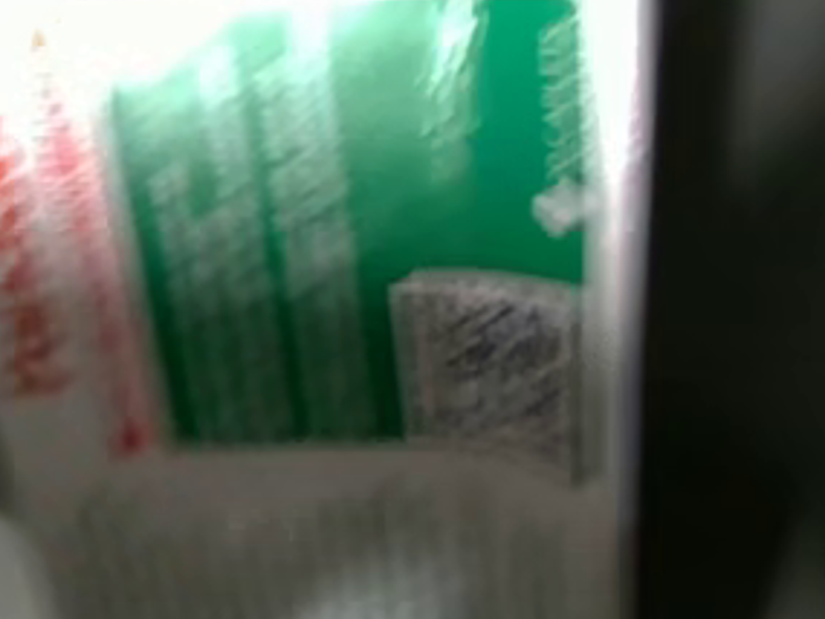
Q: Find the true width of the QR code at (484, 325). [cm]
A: 1.2cm
